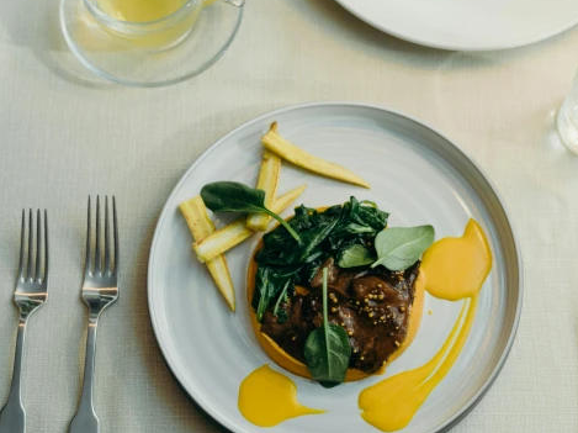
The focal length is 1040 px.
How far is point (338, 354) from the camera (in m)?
0.63
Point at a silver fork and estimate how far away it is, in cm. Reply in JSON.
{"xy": [85, 417], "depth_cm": 65.2}
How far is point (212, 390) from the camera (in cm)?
65.2
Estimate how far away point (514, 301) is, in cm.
66.8
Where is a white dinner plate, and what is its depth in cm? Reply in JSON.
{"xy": [396, 189], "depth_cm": 70.8}
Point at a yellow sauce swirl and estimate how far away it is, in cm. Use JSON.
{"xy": [444, 284], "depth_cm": 68.2}
